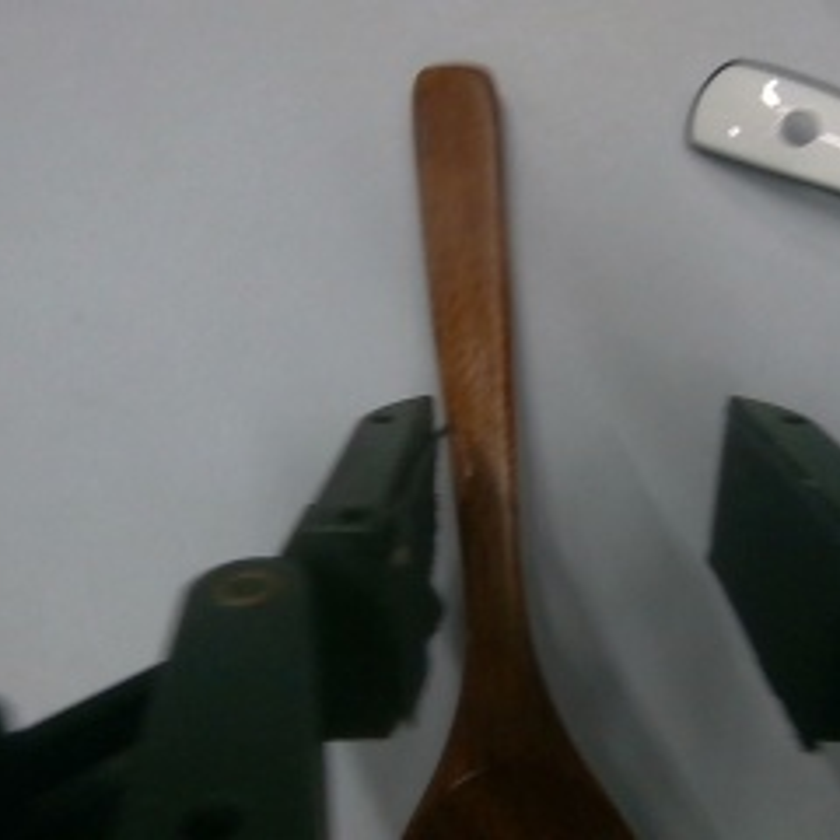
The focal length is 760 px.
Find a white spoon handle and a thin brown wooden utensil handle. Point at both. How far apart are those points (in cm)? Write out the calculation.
White spoon handle: pixel (778, 124), depth ≈ 13.1 cm
Thin brown wooden utensil handle: pixel (456, 110), depth ≈ 14.0 cm
Difference in the image plane ≈ 5.6 cm
Depth difference = 14.0 - 13.1 = 0.9 cm
Straight-line distance = sqrt(difference in the image plane^2 + depth difference^2) = sqrt(5.6^2 + 0.9^2) = 5.7 cm
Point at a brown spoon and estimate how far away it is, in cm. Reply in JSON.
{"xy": [512, 789], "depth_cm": 10.8}
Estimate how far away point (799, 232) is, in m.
0.137
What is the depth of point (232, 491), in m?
0.123
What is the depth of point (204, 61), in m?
0.151
